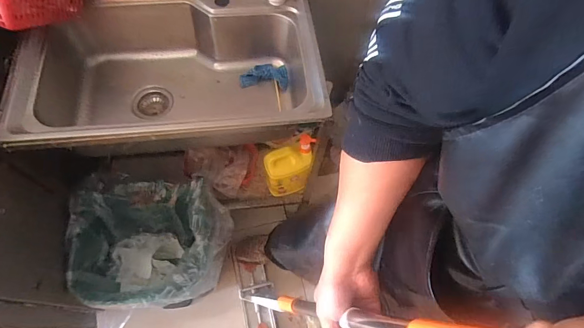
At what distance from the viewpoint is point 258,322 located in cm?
124.6

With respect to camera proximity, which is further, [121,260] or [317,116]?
[121,260]

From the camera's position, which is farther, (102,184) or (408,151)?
(102,184)

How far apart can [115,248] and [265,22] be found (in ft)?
2.587

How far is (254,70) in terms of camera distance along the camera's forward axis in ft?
3.352

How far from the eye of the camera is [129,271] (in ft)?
3.492

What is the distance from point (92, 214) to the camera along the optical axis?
3.296 feet

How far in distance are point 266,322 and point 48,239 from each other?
0.733m

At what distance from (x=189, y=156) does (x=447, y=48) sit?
3.163 ft

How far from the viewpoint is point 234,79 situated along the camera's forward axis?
1.035 metres

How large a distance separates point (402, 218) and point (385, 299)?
124mm

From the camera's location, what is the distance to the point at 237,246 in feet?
4.488

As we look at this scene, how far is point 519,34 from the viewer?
0.651 ft

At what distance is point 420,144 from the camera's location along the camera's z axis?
388mm

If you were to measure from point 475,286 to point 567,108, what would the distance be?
22.7 centimetres

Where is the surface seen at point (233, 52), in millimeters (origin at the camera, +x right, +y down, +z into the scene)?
(-166, -315, 1013)

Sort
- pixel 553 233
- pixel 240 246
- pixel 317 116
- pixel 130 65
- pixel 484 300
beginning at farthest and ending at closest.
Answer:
pixel 240 246
pixel 130 65
pixel 317 116
pixel 484 300
pixel 553 233

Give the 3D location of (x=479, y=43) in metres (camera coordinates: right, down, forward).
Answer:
(0.119, -0.077, 0.227)

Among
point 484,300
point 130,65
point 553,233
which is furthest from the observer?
point 130,65

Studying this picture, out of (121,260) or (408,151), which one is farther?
(121,260)

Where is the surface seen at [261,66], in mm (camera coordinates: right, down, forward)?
(-91, -287, 1052)

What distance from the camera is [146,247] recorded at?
3.559 feet

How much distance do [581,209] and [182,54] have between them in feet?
3.429
